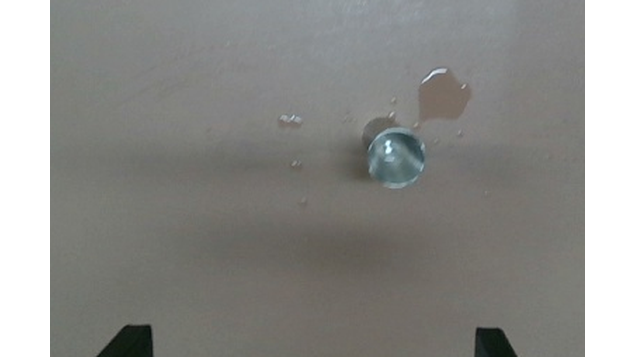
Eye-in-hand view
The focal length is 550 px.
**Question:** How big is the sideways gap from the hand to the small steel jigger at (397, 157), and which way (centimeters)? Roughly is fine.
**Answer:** right: 5 centimeters

